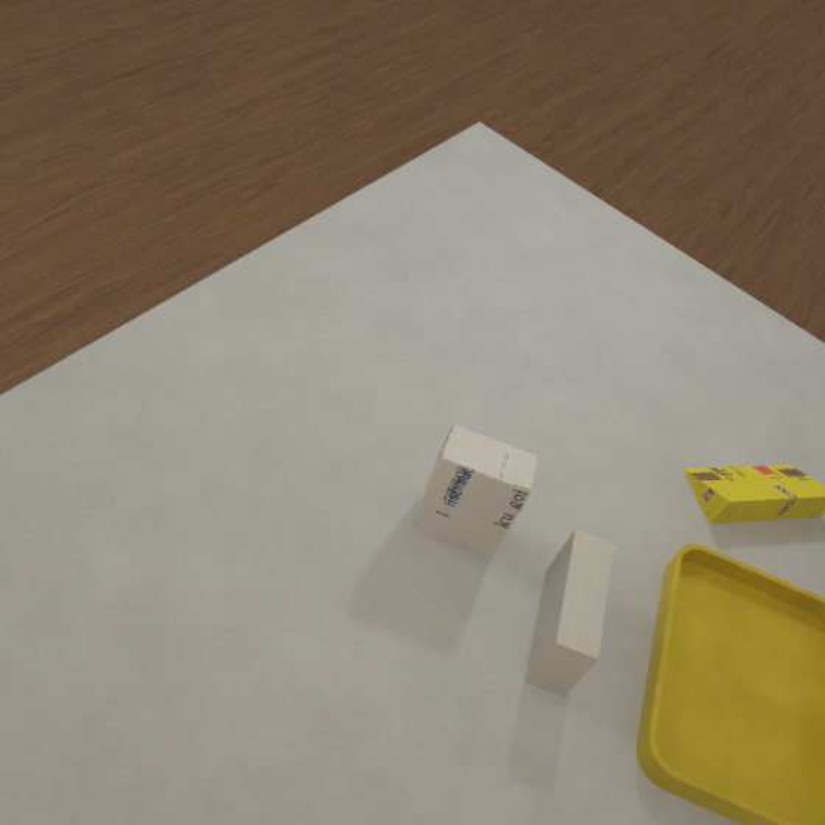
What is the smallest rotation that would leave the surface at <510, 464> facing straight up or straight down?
0°
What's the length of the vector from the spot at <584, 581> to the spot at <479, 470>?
10.8 centimeters
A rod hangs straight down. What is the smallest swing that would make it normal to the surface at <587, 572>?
0°
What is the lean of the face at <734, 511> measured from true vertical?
0°
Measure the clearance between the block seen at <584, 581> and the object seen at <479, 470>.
4.5 centimeters
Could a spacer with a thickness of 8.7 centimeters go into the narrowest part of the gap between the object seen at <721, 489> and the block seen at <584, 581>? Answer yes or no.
Yes
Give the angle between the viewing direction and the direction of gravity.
43°
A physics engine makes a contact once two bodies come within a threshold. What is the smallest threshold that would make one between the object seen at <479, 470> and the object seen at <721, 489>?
19.7 centimeters
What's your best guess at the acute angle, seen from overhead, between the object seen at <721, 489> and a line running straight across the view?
13°
